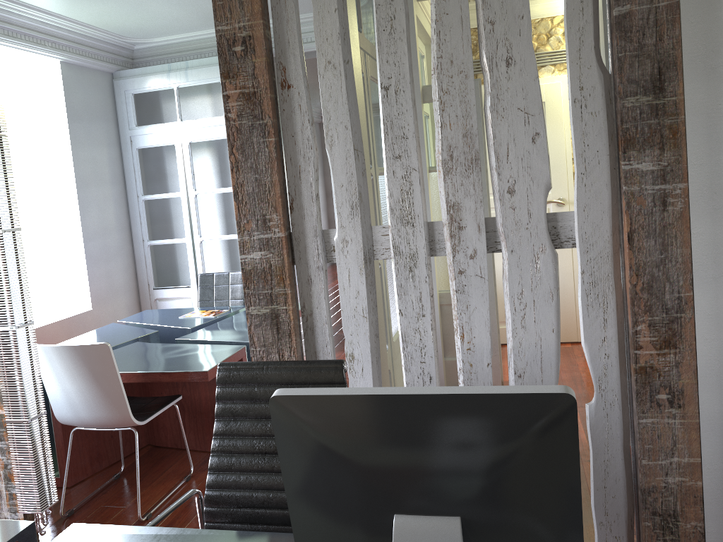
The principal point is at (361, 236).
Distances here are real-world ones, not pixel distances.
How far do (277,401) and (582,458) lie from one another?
109 inches

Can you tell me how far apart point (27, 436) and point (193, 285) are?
10.8 ft

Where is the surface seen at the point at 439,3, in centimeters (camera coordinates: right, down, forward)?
(25, -75, 201)

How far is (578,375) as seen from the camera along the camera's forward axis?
15.1 ft

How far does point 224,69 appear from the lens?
2156 mm

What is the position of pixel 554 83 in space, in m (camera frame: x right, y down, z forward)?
(1.61, -1.28, 5.23)

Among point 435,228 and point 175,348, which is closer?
point 435,228

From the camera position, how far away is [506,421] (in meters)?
0.94

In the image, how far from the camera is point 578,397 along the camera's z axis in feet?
13.6

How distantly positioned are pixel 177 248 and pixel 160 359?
2.87 m

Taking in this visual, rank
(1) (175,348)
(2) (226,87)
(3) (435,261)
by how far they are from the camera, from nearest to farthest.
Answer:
(2) (226,87), (1) (175,348), (3) (435,261)

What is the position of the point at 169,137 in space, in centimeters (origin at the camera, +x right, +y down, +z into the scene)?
(-177, -91, 577)

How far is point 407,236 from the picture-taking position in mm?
2115

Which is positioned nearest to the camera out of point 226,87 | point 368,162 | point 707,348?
point 707,348

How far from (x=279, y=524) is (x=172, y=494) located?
1724 millimetres

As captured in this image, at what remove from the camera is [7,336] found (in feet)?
8.50

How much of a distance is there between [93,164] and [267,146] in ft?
12.9

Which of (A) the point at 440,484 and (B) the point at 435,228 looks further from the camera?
(B) the point at 435,228

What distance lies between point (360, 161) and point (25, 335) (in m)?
1.64

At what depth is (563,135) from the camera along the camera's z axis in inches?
207

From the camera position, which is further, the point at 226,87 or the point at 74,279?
the point at 74,279

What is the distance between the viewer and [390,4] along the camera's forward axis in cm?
205

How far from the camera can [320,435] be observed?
3.31ft
